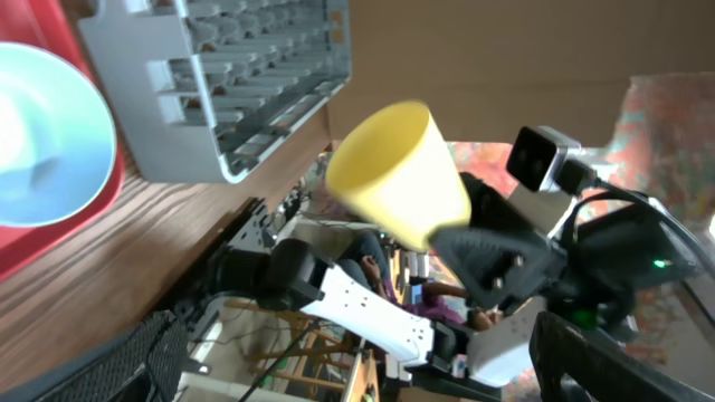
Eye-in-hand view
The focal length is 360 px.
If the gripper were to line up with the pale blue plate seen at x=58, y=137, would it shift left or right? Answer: left
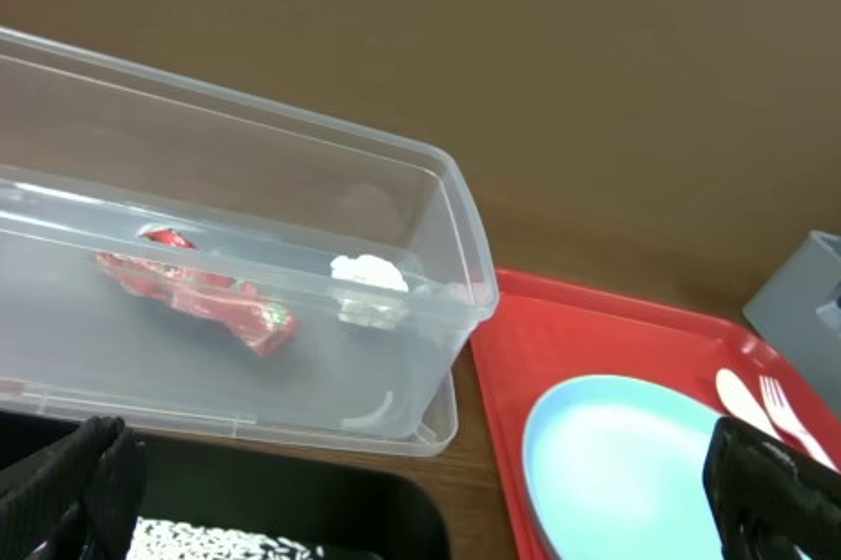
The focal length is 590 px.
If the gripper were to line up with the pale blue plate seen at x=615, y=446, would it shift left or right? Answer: right
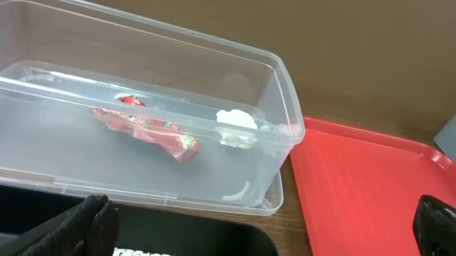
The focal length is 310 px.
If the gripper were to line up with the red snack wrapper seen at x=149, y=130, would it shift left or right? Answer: left
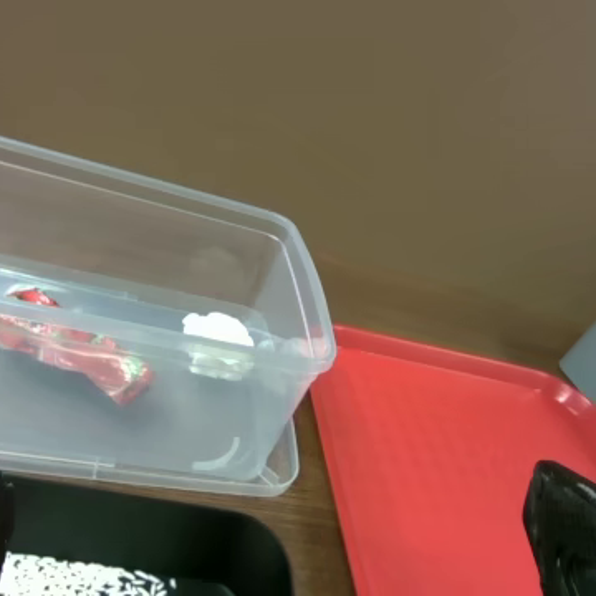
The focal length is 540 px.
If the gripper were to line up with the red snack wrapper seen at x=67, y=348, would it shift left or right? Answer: left
